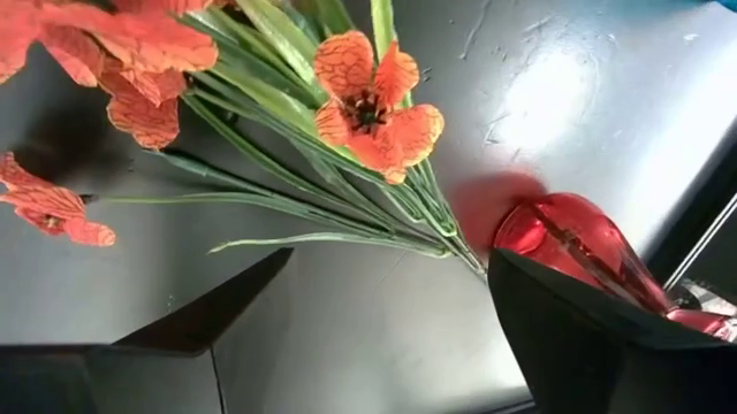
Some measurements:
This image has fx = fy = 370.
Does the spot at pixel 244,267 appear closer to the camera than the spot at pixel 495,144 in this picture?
yep
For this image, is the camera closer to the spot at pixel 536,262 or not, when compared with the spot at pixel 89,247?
yep
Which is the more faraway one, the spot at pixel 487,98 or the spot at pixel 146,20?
spot at pixel 487,98
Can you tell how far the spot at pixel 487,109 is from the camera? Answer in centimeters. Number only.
17.3
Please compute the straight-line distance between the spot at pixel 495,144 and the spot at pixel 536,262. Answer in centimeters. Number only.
10.7
